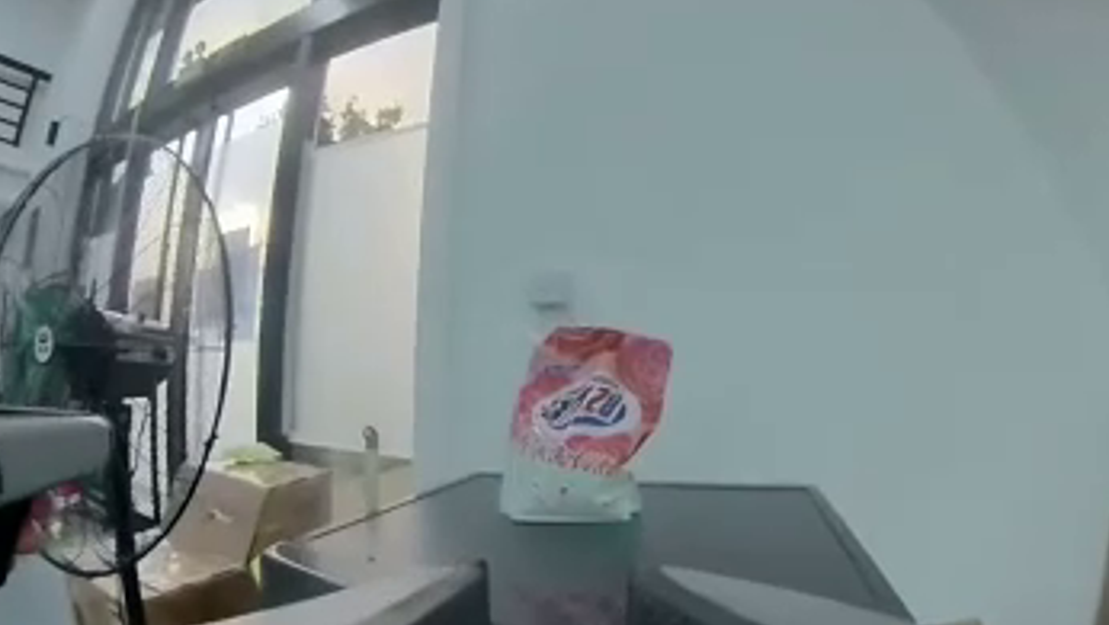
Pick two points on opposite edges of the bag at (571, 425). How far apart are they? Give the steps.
Actual span ~ 18.3 cm
Edge pixels: (513, 414), (645, 440)
Apparent span = sqrt((645 - 513)**2 + (440 - 414)**2) = 135 px
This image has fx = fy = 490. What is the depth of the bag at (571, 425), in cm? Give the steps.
Distance from the camera = focal length * actual span / apparent span = 490 * 18.3 / 135 = 66.4 cm
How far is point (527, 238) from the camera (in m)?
1.230
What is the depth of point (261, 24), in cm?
229.2
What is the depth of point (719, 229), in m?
1.074
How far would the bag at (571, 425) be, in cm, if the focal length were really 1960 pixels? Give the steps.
Distance from the camera = focal length * actual span / apparent span = 1960 * 18.3 / 135 = 265.7 cm
